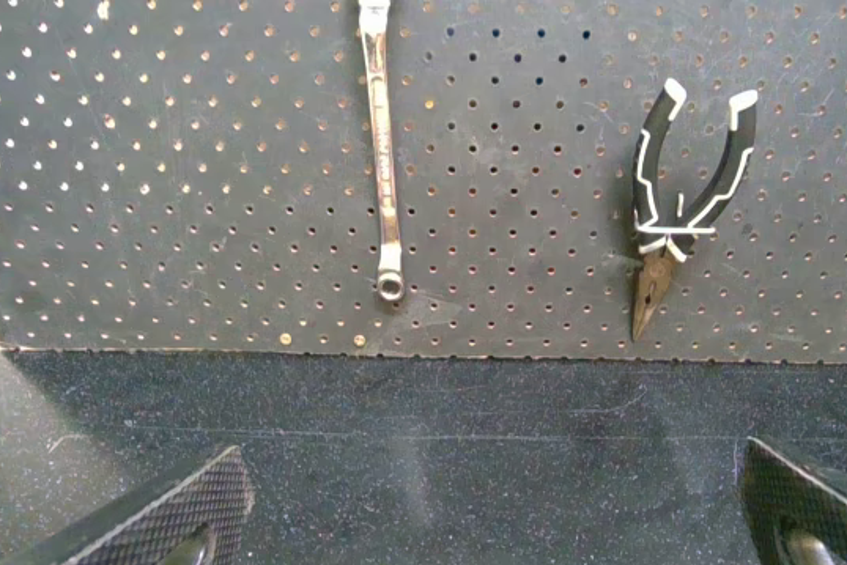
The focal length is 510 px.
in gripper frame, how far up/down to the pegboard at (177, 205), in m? The gripper's vertical error to the pegboard at (177, 205), expressed in its own frame, is 0.026 m down.
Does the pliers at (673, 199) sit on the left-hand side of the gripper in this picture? no
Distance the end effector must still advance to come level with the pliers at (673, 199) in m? Only counting the approach direction, the pliers at (673, 199) are forward of the fingertip plane by 0.246 m.
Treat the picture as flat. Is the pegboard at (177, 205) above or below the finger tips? The pegboard at (177, 205) appears above the finger tips in the picture.
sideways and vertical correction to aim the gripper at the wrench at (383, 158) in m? Lining up the fingers on the wrench at (383, 158) means moving them 0.075 m left and 0.004 m up.
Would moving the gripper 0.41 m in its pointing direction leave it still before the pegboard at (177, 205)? no
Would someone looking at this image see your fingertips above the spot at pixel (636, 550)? Yes.
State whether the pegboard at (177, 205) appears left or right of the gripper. Measured against the claw, the pegboard at (177, 205) lies left.
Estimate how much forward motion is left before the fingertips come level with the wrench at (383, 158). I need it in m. The forward offset of the wrench at (383, 158) from the gripper's fingertips along the gripper's pointing direction is 0.237 m.
